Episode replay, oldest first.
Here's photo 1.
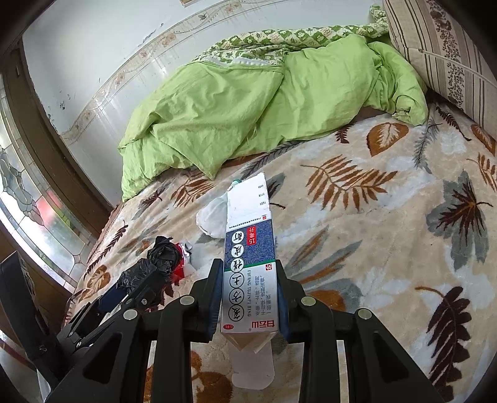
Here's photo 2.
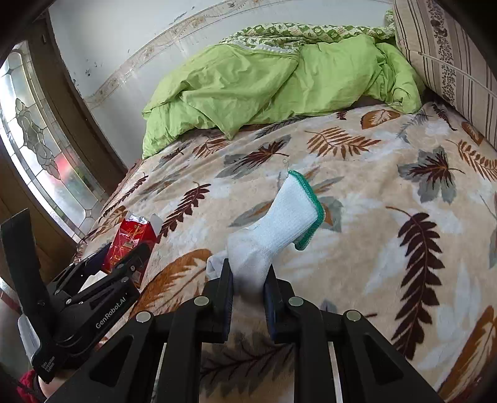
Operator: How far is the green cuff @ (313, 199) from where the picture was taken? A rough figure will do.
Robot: 104 mm
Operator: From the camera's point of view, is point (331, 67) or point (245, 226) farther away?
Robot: point (331, 67)
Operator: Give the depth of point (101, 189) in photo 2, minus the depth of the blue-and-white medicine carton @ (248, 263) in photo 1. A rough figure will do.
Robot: 763 mm
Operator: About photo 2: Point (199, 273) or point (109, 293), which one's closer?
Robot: point (109, 293)
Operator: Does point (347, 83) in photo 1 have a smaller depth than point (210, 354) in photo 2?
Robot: no
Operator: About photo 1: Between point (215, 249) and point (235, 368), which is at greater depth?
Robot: point (215, 249)
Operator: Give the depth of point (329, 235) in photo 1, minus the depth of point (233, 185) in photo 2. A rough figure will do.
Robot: -135 mm
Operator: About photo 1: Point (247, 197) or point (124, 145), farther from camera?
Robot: point (124, 145)
